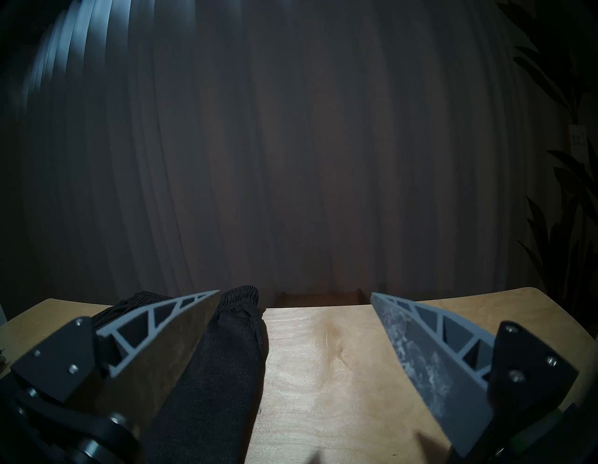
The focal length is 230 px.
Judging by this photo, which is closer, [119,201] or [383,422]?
[383,422]

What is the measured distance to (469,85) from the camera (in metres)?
0.705

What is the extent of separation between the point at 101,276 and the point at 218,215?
96.2 cm

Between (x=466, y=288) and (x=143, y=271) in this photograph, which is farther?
(x=143, y=271)

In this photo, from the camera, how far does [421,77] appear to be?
0.742 metres

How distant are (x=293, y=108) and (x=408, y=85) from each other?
44.5cm

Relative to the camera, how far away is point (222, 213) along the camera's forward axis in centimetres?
105.5

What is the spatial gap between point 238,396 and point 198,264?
1022 millimetres

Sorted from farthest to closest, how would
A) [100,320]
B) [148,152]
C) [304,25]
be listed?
[148,152] → [304,25] → [100,320]

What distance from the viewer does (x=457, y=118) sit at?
2.458 ft

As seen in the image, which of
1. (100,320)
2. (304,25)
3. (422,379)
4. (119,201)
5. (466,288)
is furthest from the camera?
(119,201)

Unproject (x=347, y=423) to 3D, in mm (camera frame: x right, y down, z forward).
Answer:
(47, 174, 180)

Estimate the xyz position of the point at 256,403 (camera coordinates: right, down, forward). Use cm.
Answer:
(-3.9, 17.2, 20.7)

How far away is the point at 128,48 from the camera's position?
0.922 m

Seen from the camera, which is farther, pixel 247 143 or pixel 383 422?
pixel 247 143

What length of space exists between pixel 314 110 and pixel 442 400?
38.45 inches

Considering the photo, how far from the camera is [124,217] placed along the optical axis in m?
1.137

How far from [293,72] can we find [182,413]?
3.477 ft

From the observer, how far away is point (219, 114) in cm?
95.4

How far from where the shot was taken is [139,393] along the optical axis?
56 mm

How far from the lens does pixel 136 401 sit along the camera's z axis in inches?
2.13

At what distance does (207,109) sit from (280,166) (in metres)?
0.421

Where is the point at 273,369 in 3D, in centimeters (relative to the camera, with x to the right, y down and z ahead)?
(-2.6, 16.5, 25.8)
